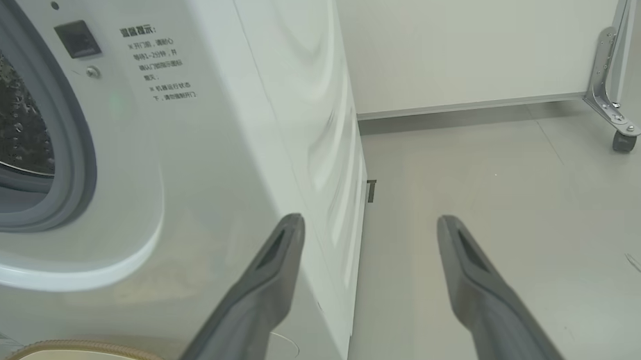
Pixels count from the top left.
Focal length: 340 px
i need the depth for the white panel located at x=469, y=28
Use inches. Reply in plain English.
The photo places the white panel located at x=469, y=28 at a depth of 30.4 inches.
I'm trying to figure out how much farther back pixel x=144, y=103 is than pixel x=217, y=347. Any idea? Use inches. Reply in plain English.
The distance from the camera to pixel x=144, y=103 exceeds that to pixel x=217, y=347 by 7.0 inches.
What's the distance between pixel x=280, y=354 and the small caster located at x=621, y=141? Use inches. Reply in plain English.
Taking depth into account, pixel x=280, y=354 and the small caster located at x=621, y=141 are 32.9 inches apart.
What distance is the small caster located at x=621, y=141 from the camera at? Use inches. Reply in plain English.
Relative to the camera, the small caster located at x=621, y=141 sits at a depth of 27.7 inches.
